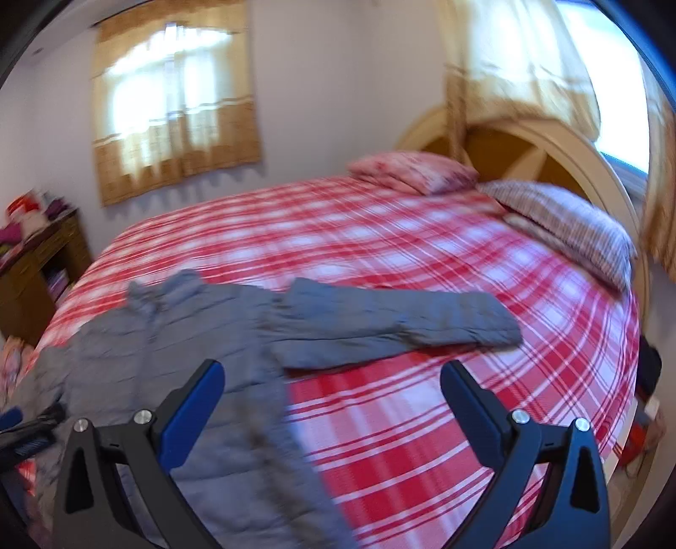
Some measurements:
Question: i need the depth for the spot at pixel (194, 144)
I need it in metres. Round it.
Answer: Maybe 1.60 m.

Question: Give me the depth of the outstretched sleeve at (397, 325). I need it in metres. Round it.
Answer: 0.36 m.

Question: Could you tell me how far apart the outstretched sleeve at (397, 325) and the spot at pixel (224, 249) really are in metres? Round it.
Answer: I'd say 0.53 m.

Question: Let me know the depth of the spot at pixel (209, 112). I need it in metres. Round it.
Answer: 1.51 m, roughly.

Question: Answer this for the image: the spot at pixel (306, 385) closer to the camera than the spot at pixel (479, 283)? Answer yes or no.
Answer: Yes.

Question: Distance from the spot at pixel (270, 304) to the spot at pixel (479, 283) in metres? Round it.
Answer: Roughly 0.40 m.

